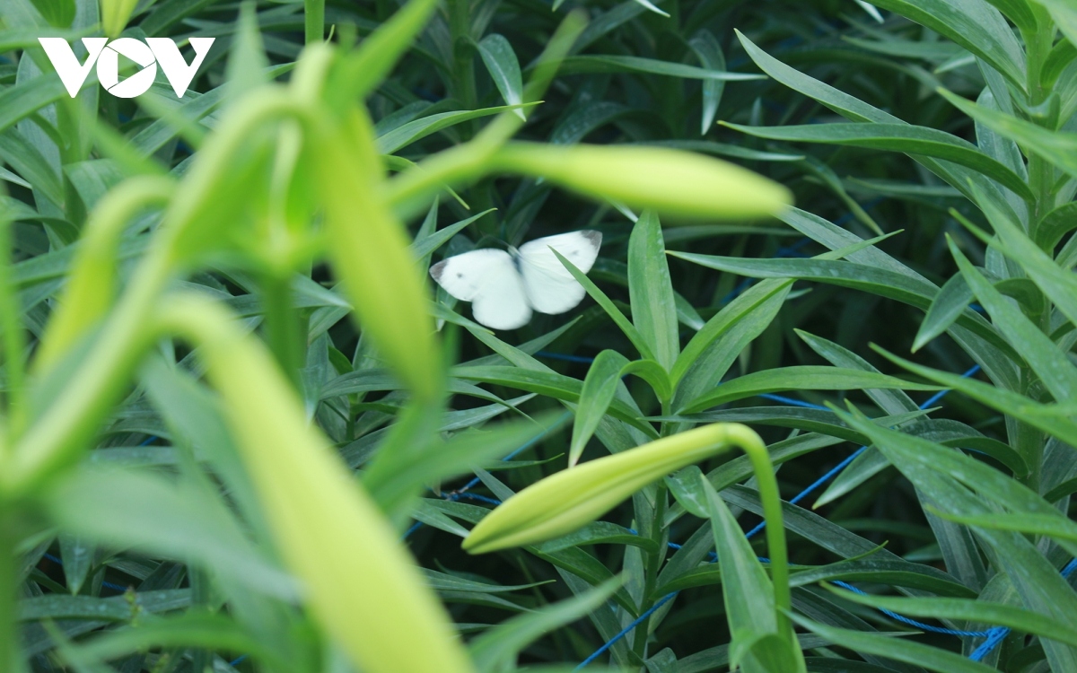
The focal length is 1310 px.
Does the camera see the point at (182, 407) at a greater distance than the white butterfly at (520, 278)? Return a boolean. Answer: False
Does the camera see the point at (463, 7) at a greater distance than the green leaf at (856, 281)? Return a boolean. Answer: True
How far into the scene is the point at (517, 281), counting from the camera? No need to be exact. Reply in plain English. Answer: The point at (517, 281) is at a depth of 19in.
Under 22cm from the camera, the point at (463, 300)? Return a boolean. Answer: False
